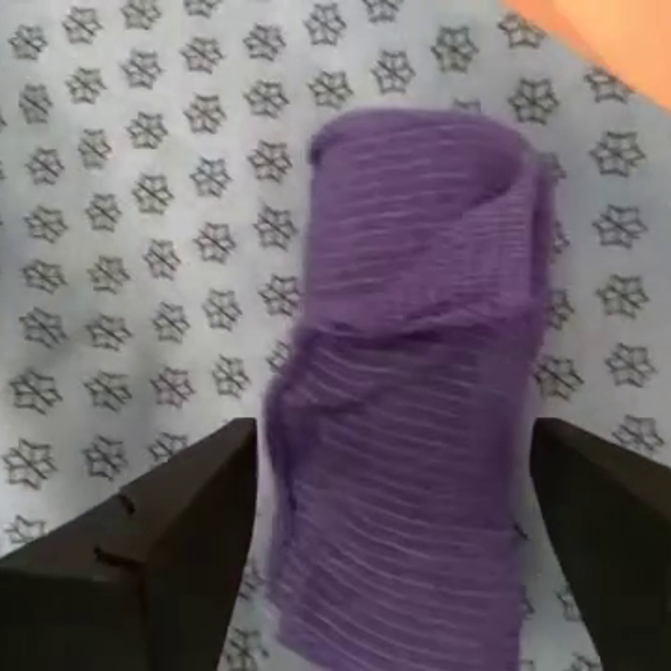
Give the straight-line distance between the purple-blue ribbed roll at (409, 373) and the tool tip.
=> 13 mm, roughly.
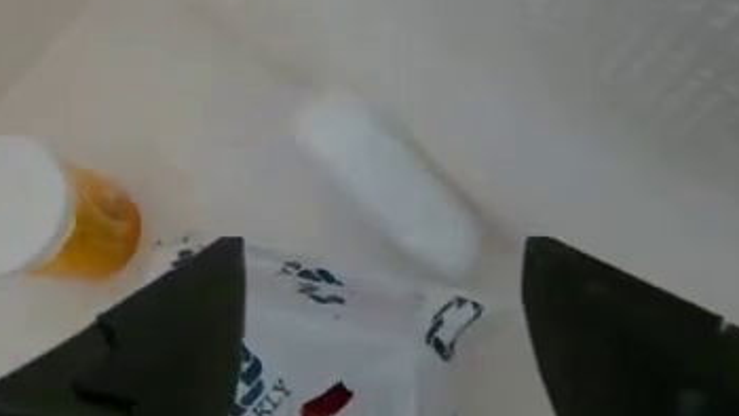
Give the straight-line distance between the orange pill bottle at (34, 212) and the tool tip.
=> 147 mm, roughly.
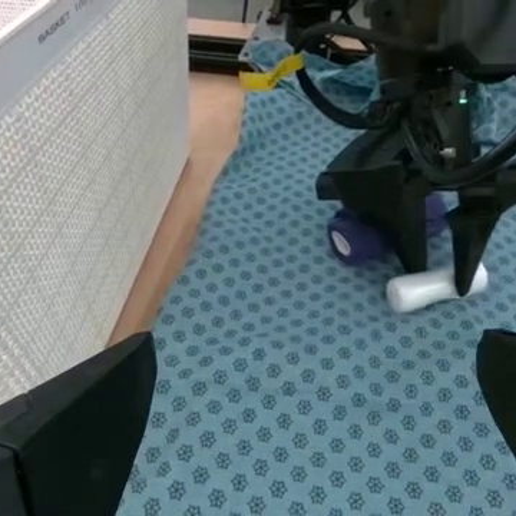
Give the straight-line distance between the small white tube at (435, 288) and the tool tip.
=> 252 mm, roughly.
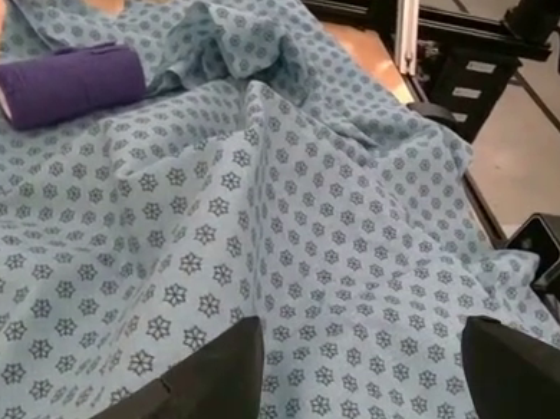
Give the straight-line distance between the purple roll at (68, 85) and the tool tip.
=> 337 mm, roughly.
